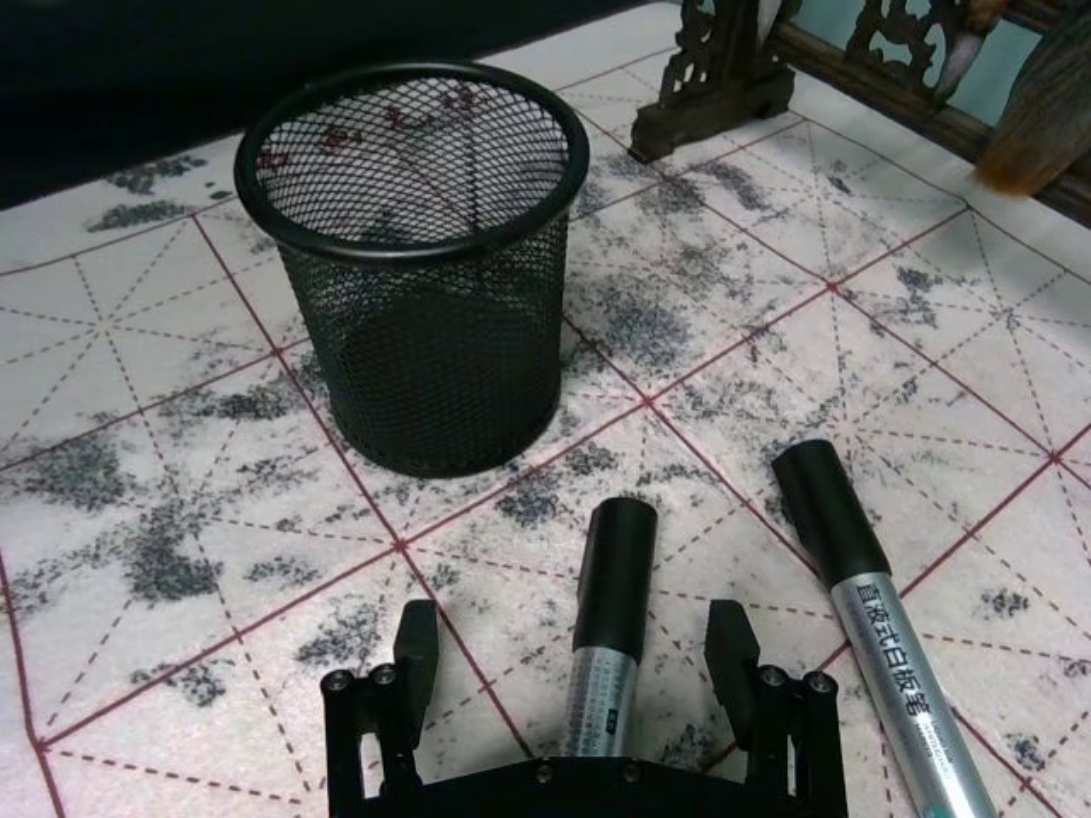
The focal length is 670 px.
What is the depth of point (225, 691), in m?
0.181
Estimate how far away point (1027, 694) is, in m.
0.185
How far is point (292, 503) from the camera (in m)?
0.217
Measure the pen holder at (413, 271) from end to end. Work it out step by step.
Actual span ≈ 12.7 cm
Edges: (371, 67), (532, 441)
Span in pixels = √((532 - 371)² + (441 - 67)²) = 407 px
